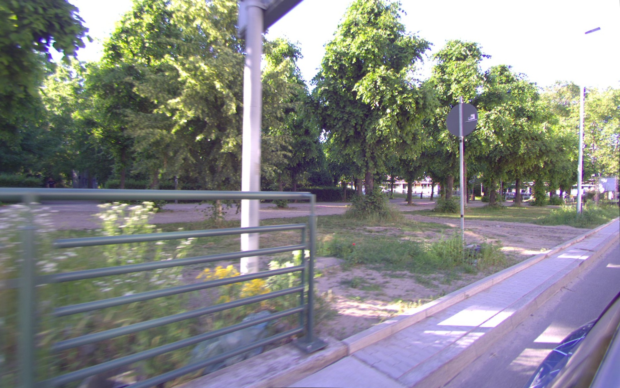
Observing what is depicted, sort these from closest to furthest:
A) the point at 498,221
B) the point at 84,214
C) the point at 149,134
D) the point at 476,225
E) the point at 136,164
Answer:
1. the point at 149,134
2. the point at 136,164
3. the point at 476,225
4. the point at 84,214
5. the point at 498,221

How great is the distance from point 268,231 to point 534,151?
2051 centimetres

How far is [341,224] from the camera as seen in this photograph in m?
11.3

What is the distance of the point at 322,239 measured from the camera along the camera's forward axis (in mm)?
7797

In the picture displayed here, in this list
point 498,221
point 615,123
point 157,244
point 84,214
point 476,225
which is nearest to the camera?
point 157,244

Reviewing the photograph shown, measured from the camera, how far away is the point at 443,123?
723 inches

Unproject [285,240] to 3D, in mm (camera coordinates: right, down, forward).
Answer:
(-479, 1174, 7750)

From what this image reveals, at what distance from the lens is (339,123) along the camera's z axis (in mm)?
13175

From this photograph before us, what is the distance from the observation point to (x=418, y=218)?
15.0 metres

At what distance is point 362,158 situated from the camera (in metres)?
13.6

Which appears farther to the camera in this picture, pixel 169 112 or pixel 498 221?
pixel 498 221

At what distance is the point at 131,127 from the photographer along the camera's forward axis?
28.9 ft

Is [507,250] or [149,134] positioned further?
[149,134]

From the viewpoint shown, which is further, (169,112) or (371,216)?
(371,216)

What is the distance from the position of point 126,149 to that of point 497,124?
21.7m

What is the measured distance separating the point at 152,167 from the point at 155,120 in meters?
1.74

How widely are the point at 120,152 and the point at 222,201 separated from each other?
1418 cm

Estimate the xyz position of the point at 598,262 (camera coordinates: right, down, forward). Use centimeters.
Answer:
(635, 151, 694)

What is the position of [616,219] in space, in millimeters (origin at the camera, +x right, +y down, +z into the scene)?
(14526, 1328, 15001)

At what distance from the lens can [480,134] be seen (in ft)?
55.0

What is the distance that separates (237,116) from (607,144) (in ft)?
209

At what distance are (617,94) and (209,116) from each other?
206ft

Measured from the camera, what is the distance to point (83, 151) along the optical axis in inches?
1143
